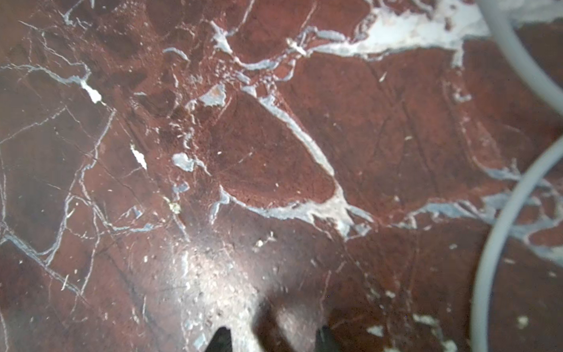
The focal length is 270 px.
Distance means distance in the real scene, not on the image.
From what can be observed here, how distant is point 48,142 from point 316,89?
163 millimetres

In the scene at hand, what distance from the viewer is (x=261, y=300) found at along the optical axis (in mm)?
105

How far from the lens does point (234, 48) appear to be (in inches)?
4.85

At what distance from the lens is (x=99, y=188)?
0.140m

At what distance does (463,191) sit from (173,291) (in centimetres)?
12.0

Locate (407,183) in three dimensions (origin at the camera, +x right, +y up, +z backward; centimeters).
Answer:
(4.3, -0.3, -9.4)

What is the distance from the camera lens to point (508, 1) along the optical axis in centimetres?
9.2

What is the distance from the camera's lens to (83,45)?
15.7cm

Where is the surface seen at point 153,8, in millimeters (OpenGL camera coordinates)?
(-68, 82, -142)

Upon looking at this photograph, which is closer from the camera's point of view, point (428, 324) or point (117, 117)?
point (428, 324)

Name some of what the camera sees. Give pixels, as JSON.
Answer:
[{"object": "white cable", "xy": [481, 305]}]

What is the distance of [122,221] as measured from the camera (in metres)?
0.133

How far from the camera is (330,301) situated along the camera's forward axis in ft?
0.319

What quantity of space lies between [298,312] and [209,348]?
0.116 ft

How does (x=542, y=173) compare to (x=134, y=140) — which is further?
(x=134, y=140)

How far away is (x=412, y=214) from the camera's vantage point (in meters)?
0.093

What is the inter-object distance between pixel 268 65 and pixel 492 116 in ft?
0.270
